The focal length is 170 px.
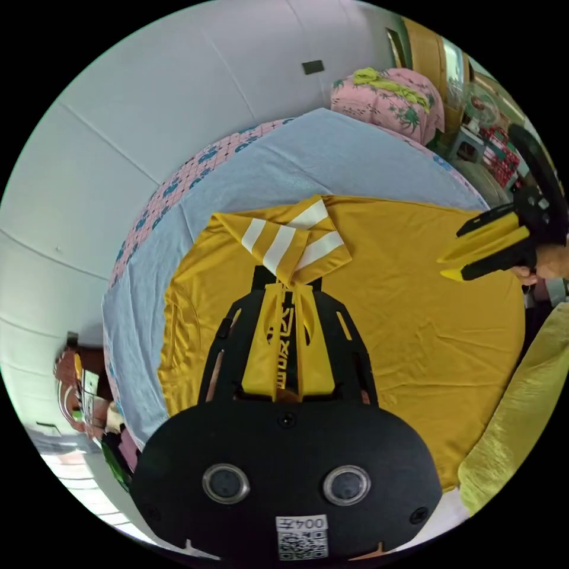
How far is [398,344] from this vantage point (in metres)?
0.248

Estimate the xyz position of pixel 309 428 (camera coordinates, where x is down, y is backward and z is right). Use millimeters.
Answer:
(46, -44, 8)

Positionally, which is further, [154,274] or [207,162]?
[207,162]

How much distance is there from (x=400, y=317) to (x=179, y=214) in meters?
0.720

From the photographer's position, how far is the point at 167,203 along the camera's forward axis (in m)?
0.579

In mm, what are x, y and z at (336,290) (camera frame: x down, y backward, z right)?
(3, -301, 93)

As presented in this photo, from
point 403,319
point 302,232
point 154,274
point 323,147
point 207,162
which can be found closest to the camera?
point 403,319

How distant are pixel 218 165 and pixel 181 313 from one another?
571 millimetres

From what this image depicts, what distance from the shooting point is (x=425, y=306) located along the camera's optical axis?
245mm

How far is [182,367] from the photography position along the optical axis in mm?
357

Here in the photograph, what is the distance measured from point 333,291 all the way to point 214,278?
27.2 cm

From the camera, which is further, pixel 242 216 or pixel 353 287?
pixel 242 216

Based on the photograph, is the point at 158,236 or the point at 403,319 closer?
the point at 403,319

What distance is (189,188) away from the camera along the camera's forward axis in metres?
0.545

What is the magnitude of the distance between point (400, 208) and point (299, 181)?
0.255 meters

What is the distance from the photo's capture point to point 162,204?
0.593 meters

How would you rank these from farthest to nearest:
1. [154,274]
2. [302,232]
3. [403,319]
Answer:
1. [154,274]
2. [302,232]
3. [403,319]

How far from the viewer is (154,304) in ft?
1.457

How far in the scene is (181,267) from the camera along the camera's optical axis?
417 mm

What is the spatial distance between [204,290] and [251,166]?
0.414 metres

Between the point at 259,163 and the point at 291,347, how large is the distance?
53.0 cm

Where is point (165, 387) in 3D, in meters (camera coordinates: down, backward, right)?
(0.285, -0.357, -0.346)

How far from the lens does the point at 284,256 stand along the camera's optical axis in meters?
0.324
